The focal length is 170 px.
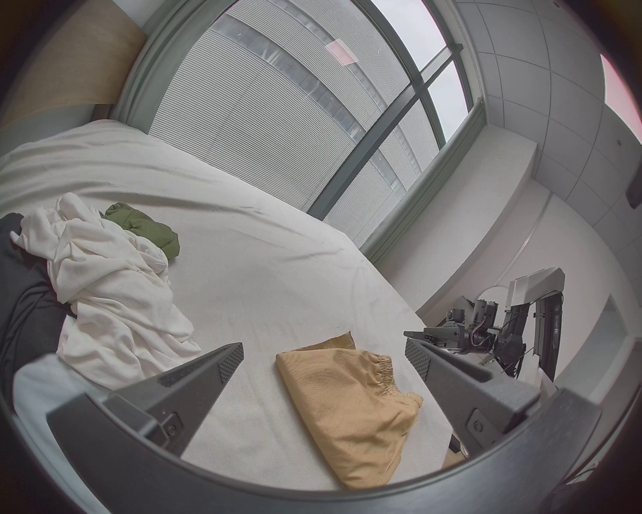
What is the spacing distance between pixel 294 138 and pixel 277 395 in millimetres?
1333

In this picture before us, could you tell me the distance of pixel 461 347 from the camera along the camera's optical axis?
0.867 ft

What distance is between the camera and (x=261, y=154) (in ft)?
3.347

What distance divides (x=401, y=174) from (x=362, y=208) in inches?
21.58

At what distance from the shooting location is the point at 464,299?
172.6 centimetres

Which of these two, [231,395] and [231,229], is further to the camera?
[231,229]

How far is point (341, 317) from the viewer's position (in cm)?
45.8

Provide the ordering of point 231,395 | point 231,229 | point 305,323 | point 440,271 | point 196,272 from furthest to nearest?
point 440,271, point 231,229, point 305,323, point 196,272, point 231,395

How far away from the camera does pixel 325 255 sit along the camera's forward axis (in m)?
0.786

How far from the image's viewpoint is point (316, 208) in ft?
4.817

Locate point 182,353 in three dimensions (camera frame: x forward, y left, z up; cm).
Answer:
(14.9, 15.6, -10.9)

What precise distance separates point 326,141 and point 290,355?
4.561 feet

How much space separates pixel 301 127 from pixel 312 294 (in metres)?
1.149

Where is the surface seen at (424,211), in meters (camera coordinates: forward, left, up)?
(1.896, -1.281, 0.563)

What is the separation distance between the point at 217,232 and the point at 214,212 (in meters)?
0.096

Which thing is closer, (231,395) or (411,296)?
(231,395)

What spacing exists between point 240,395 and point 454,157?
2.538m

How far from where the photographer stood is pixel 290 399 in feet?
0.671

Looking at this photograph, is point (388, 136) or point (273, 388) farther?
point (388, 136)

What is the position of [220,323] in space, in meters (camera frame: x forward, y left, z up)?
(0.235, 0.152, -0.101)

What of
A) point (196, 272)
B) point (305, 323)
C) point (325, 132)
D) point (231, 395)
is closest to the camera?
point (231, 395)

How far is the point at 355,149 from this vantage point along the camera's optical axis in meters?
1.302

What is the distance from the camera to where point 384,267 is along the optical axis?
2.129 meters
